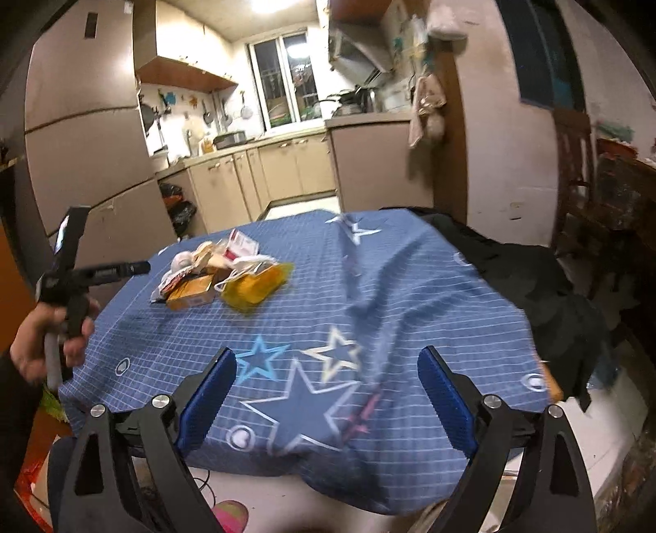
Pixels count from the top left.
Prompt: Hey, which is nearer the camera, pixel 284,354 or pixel 521,146?
A. pixel 284,354
B. pixel 521,146
Response: A

Prompt: What depth would a depth sensor at the camera report for pixel 330,285?
A. 87 mm
B. 742 mm
C. 363 mm
D. 178 mm
Response: C

Prompt: depth from camera for pixel 211,430
A. 194 mm
B. 413 mm
C. 878 mm
Response: A

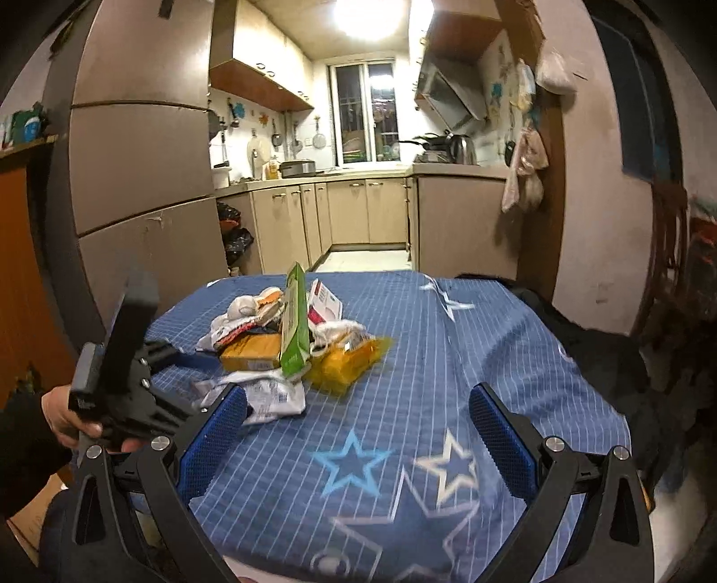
Prompt: Hey, which is nearer the camera, pixel 501,118 or pixel 305,220?
A. pixel 501,118
B. pixel 305,220
Response: A

Prompt: What depth would a depth sensor at the camera report for pixel 246,251?
A. 893 mm
B. 1378 mm
Response: B

Prompt: depth from camera for pixel 437,227
A. 2354 mm
B. 1193 mm
C. 9170 mm
D. 4646 mm
Response: B

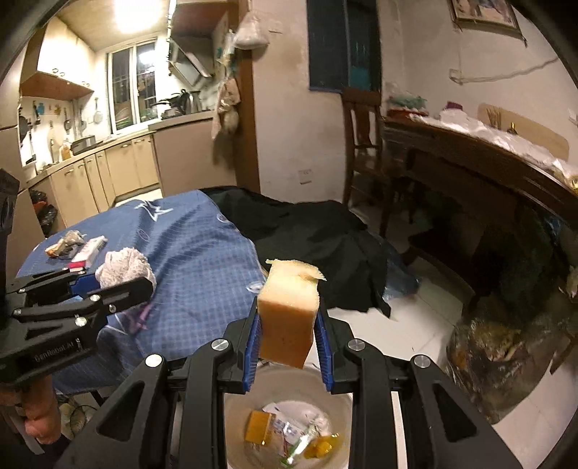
Prompt: Hey, which is nearer the camera, pixel 245,116 or pixel 360,315?
A. pixel 360,315
B. pixel 245,116
Response: A

Prompt: What depth would a depth sensor at the camera report for pixel 257,429?
A. 180 mm
B. 262 mm
C. 381 mm
Response: C

Prompt: depth from camera for pixel 185,289
A. 390 mm
B. 65 mm
C. 118 mm
D. 214 mm
Response: A

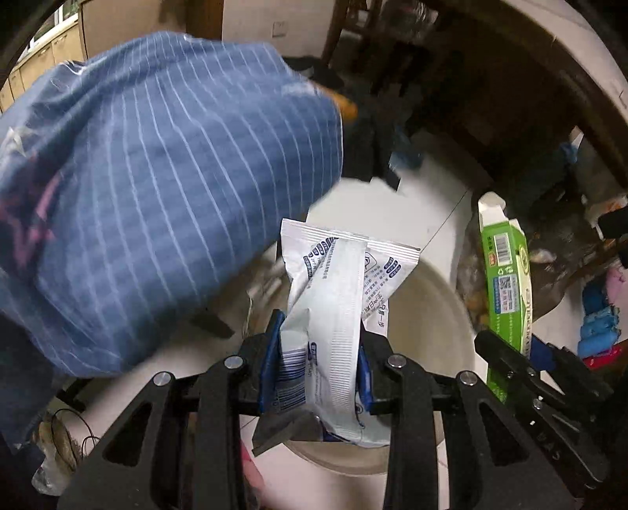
Prompt: Hey, which is nearer the camera, pixel 167,138 or pixel 476,91?
A. pixel 476,91
B. pixel 167,138
Response: B

Prompt: What depth would a depth sensor at the camera report for pixel 369,405?
A. 14 mm
B. 30 mm
C. 7 mm
D. 63 mm
Response: D

Prompt: depth from camera for pixel 175,239
A. 101 mm
B. 67 mm
Response: A

